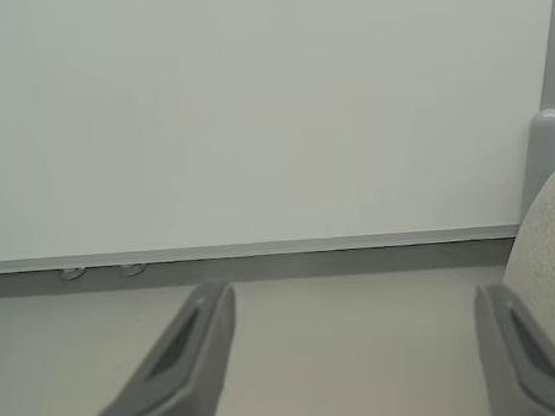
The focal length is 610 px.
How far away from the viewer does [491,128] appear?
692 mm

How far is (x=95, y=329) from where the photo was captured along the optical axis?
32.59 inches

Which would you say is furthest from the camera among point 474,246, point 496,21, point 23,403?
point 474,246

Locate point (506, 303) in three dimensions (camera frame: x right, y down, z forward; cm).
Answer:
(4.0, 1.7, 10.1)

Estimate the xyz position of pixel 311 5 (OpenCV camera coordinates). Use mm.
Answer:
(37, -208, 637)

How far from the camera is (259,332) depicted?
2.532 ft

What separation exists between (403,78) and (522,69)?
0.131 m

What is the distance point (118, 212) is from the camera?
79.6 centimetres

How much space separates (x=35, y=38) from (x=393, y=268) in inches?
20.55

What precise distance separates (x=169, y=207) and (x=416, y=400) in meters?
0.386

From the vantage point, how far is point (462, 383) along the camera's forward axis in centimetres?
65.5

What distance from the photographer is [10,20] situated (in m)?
0.672

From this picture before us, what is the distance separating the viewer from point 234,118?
2.335 feet

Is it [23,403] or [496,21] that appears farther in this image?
[23,403]

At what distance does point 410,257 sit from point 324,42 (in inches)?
13.70

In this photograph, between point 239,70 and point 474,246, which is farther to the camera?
point 474,246

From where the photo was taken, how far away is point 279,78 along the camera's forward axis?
681 mm

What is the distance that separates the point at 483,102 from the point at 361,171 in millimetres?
162

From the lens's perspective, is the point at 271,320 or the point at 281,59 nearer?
the point at 281,59

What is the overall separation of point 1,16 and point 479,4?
0.497m

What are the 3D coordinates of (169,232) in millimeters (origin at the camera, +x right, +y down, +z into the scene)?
(-139, 33, 806)

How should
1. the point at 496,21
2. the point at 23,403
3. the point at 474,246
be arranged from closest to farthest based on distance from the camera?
1. the point at 496,21
2. the point at 23,403
3. the point at 474,246

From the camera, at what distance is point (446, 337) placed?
0.717 metres
